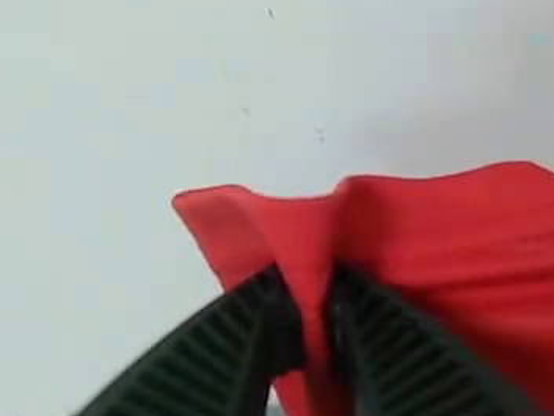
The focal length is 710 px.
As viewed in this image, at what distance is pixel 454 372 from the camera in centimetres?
10.0

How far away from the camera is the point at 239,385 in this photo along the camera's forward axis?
3.98 inches

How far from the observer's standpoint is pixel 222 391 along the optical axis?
0.100m

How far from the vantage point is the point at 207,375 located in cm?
10.2

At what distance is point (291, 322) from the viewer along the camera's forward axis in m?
0.125

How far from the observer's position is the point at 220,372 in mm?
103
